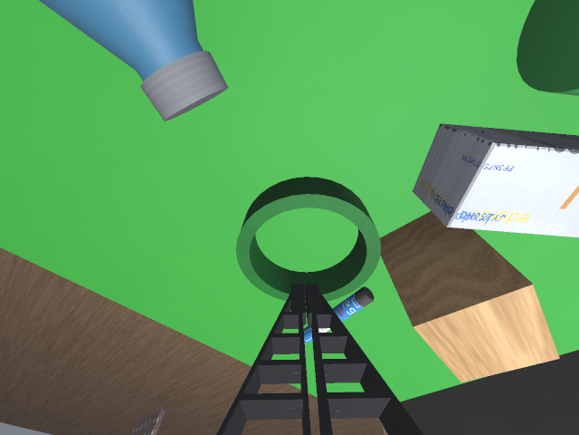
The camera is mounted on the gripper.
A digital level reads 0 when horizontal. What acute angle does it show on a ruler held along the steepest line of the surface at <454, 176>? about 90 degrees
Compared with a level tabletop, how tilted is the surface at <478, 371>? about 0 degrees
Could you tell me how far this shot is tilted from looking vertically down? about 33 degrees
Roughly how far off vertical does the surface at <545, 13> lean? about 0 degrees
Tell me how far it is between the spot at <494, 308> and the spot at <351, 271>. about 3.1 in
